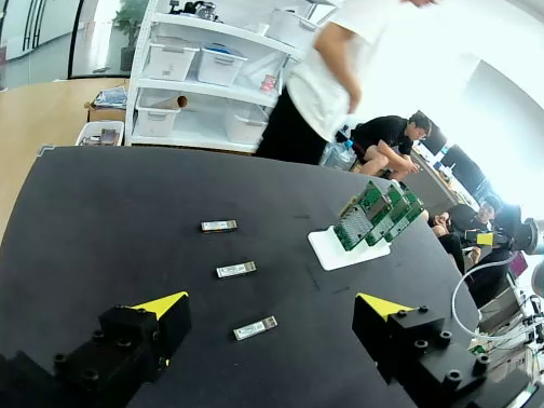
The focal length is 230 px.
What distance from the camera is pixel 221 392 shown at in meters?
0.18

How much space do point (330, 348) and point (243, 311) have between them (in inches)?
5.51

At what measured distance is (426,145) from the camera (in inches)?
98.35

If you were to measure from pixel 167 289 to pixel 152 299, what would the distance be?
2.4cm

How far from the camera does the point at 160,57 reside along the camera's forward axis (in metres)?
0.98

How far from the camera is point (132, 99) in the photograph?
3.570 ft

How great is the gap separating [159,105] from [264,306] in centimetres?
141.8

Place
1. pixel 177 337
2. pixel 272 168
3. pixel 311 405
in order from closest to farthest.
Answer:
pixel 177 337
pixel 311 405
pixel 272 168

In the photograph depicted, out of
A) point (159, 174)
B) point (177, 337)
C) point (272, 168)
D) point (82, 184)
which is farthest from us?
point (272, 168)

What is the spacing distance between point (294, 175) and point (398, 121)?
1723 millimetres

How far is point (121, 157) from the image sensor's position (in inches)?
14.14

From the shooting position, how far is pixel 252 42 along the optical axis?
1476 mm

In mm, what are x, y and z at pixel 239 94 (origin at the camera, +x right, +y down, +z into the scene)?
(-213, -718, 1355)

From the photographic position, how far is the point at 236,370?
0.21m

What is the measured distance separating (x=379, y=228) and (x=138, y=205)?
1.382 ft

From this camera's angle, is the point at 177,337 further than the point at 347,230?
No

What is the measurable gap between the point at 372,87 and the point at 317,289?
104.11 inches

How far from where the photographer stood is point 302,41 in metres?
1.31

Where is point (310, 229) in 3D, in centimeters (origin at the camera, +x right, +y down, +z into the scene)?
(7.4, 4.9, 43.6)

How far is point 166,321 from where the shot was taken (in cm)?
7.7

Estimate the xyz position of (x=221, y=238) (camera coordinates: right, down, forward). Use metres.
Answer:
(-0.076, 0.051, 0.337)

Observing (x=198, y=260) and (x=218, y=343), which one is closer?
(x=218, y=343)

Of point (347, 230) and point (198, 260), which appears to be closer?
point (198, 260)
